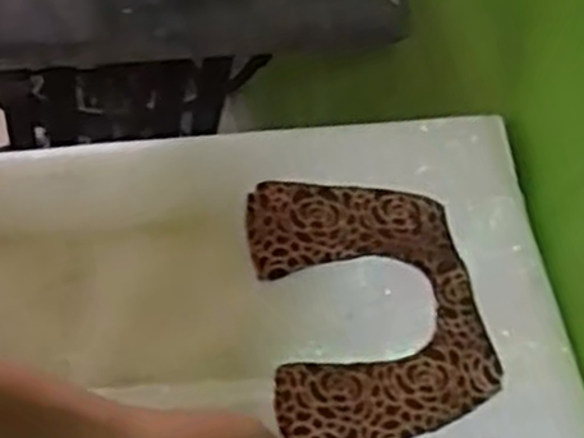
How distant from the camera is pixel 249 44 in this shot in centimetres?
68.7

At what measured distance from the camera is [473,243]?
616mm

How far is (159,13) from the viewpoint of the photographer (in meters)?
0.670

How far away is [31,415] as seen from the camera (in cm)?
41.0

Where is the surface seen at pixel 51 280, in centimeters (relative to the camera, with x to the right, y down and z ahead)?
(-14.0, 3.5, 57.0)

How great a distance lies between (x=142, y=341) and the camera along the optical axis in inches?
22.32

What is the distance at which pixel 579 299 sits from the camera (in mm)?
602

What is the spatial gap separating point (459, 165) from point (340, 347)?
0.137 m

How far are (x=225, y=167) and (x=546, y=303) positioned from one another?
0.205 m

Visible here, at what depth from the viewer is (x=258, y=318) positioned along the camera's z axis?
0.586 m

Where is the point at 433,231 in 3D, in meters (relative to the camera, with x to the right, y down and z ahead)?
(0.082, 0.006, 0.614)

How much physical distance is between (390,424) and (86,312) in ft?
0.593

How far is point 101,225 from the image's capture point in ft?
1.922

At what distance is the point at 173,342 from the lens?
57.0cm

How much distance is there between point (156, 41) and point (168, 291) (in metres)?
0.185

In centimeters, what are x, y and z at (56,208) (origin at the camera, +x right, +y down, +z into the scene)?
(-14.1, -0.6, 58.4)
